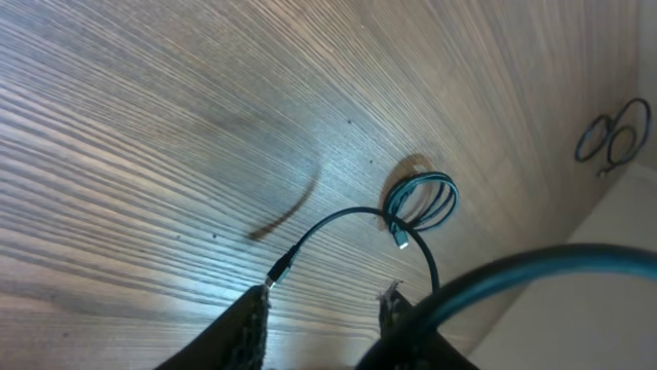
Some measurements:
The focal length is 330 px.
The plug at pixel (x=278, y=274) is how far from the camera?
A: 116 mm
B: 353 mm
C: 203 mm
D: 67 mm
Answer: B
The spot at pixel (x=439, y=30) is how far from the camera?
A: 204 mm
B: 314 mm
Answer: B
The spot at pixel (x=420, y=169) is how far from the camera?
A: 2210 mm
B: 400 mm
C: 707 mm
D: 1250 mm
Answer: B
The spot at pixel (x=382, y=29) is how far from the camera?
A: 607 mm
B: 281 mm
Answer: B
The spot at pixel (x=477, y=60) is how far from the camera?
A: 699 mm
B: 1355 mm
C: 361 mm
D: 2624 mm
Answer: C
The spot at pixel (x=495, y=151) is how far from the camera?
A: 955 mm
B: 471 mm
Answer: B
